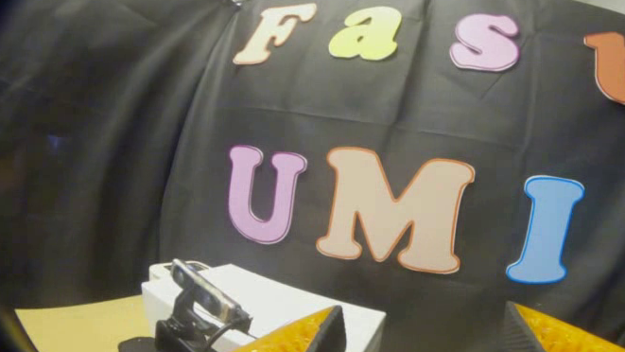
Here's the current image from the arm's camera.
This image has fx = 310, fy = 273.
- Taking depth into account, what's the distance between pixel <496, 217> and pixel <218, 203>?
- 816 mm
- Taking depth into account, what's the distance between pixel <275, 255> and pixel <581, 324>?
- 868 mm
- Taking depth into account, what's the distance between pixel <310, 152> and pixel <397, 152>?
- 240 mm
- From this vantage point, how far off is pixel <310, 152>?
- 824 mm
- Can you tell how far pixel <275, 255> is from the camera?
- 835 mm
